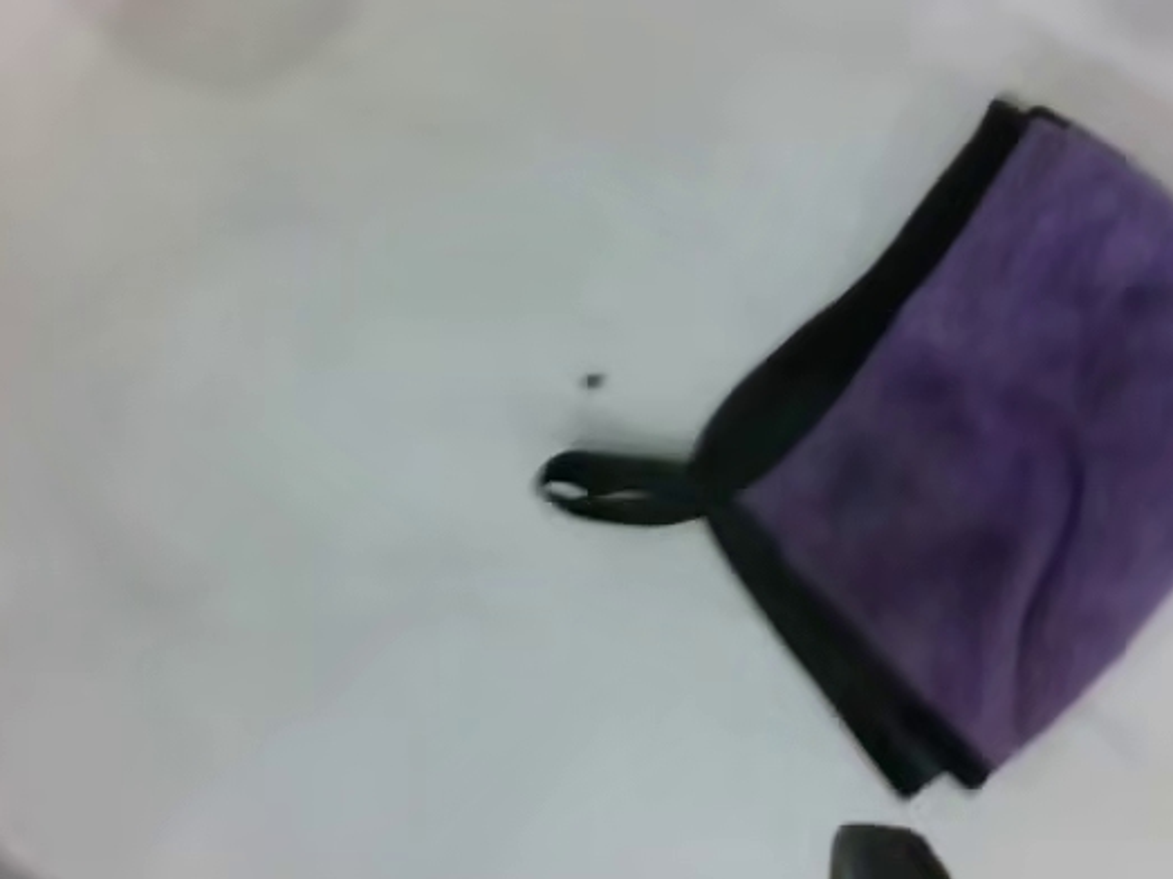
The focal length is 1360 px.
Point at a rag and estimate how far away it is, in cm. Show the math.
Position in the image: (1021, 492)
Edges: (823, 312), (1143, 624)
Span in pixels = √((1143 − 823)² + (624 − 312)²) = 447 px
Physical span ≈ 9.4 cm
Depth = focal length × physical span ÷ span in pixels = 1360 × 9.4 ÷ 447 = 28.6 cm
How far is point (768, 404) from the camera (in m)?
0.308
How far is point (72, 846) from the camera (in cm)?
43.6
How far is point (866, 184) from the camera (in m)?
0.296
